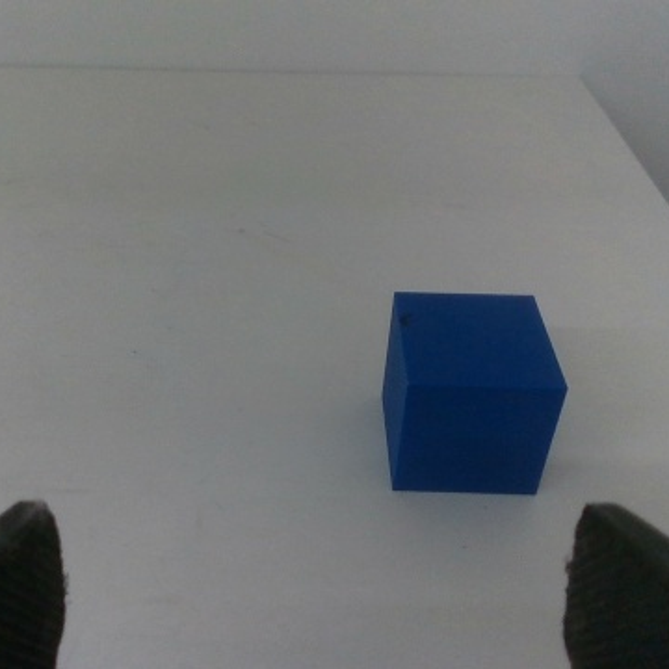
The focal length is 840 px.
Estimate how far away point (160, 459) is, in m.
0.312
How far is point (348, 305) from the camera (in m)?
0.390
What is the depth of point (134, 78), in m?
0.589
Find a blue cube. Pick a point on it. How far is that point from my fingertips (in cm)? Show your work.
Where the fingertips would meet: pixel (322, 556), depth: about 11.9 cm
Blue cube: pixel (471, 394), depth: about 27.2 cm
Ahead = object depth - fingertip depth = 27.2 - 11.9 = 15.3 cm
Right of the fingertips: about 5.6 cm
Down from the fingertips: about -1.1 cm
Total distance = sqrt(ahead^2 + right^2 + down^2) = sqrt(15.3^2 + 5.6^2 + (-1.1)^2) = 16.3 cm
